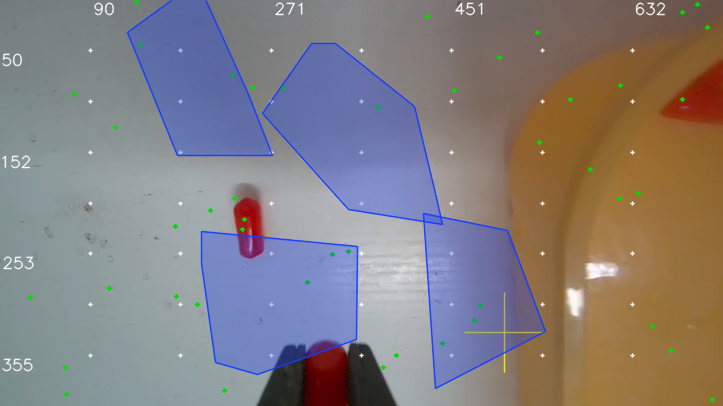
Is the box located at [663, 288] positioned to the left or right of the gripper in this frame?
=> Right
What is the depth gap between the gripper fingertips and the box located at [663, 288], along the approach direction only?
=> 1.6 inches
